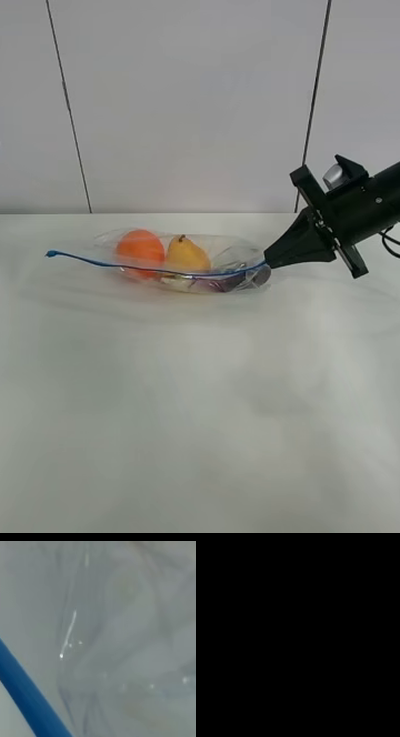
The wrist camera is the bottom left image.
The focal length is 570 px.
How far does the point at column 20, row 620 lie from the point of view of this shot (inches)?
Roughly 17.3 inches from the viewpoint.
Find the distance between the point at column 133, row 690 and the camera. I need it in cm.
Roughly 33.9 centimetres.
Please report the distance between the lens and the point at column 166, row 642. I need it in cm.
Maybe 31.3 centimetres.
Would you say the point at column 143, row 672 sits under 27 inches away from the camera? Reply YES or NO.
YES
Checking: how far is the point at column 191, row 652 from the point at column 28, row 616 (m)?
About 0.165 metres.
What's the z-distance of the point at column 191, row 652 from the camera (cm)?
Somewhere near 29.9 centimetres.
